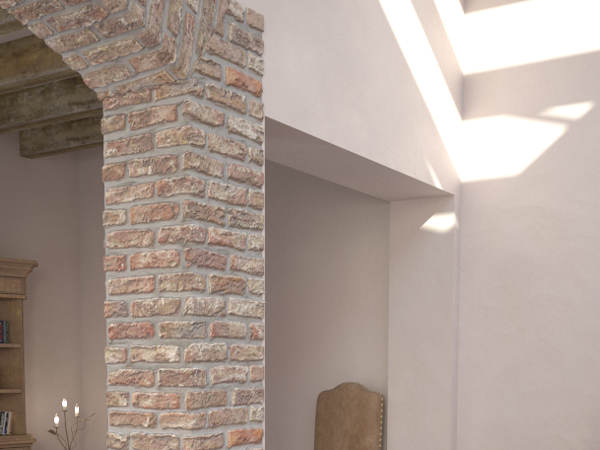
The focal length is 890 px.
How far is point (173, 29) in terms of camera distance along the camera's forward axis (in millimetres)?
3045

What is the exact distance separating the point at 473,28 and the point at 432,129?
0.73 meters

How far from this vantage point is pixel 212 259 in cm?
310

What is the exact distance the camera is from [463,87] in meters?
5.12

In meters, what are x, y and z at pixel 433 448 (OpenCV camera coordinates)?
(0.74, 1.21, 4.80)

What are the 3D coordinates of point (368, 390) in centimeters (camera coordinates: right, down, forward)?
(40, 93, 506)

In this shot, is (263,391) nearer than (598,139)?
Yes

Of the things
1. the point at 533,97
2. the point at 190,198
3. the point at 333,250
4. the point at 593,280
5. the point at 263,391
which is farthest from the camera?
the point at 333,250

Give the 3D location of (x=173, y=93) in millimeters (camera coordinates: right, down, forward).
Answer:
(-413, -413, 3116)

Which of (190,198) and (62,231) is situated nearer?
(190,198)

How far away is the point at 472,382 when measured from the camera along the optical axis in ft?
15.9

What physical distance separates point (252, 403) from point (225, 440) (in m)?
0.21

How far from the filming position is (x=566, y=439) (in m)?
4.52

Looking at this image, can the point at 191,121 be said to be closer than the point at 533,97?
Yes

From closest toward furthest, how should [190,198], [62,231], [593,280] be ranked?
[190,198]
[593,280]
[62,231]

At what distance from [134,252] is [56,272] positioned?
3.41 m

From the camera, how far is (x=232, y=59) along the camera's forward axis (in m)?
3.30

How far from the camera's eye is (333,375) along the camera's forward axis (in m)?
5.31

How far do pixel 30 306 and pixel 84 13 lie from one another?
358cm

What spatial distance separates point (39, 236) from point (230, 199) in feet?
11.2

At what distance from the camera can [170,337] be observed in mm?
3012

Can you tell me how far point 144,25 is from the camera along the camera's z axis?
293 centimetres

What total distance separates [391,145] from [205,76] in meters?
1.39
